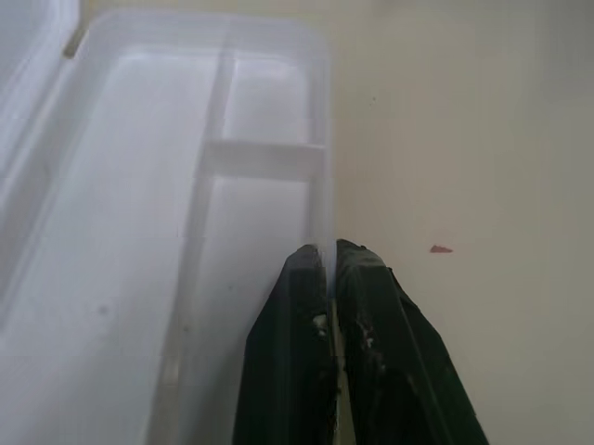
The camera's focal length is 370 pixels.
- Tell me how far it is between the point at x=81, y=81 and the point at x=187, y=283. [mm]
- 89 millimeters
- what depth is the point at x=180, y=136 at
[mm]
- 130 millimeters
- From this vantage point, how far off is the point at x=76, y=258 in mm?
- 105 millimeters
